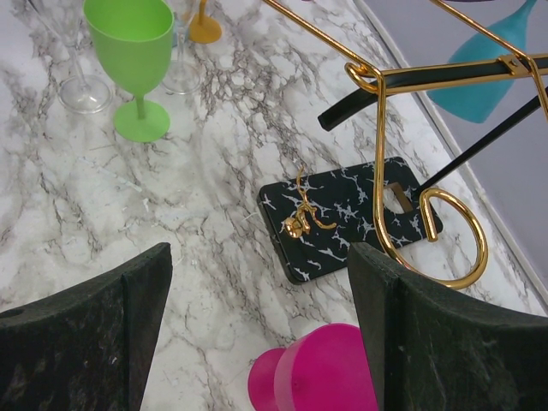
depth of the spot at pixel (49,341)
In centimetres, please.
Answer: 6.6 centimetres, roughly.
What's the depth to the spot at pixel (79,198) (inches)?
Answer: It's 15.9 inches away.
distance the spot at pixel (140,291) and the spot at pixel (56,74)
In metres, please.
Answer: Around 0.497 metres.
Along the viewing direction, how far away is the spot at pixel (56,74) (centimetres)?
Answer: Roughly 47.2 centimetres from the viewpoint.
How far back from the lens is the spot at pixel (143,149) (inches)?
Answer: Close to 17.9 inches.
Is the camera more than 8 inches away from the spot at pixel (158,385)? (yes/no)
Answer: Yes.
